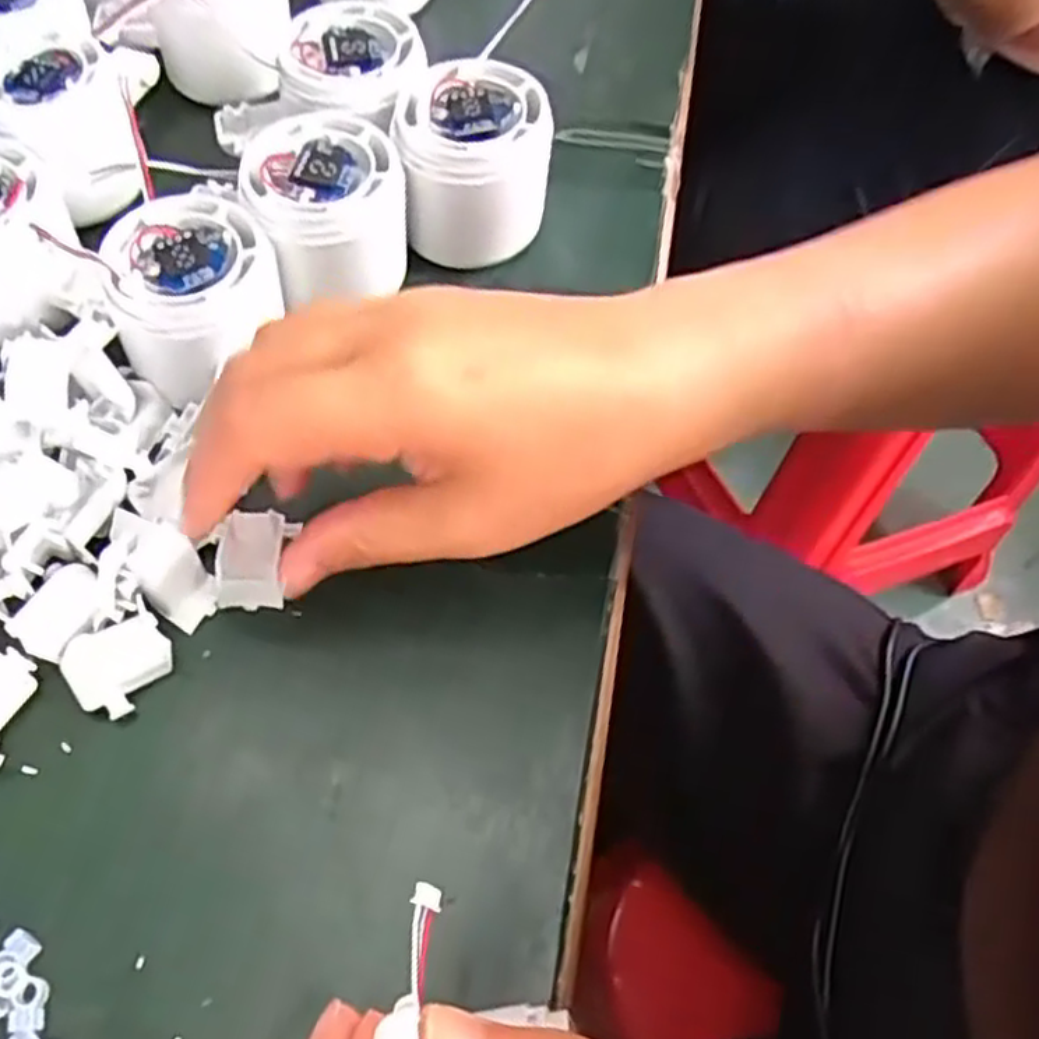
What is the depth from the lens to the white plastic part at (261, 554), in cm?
29.7
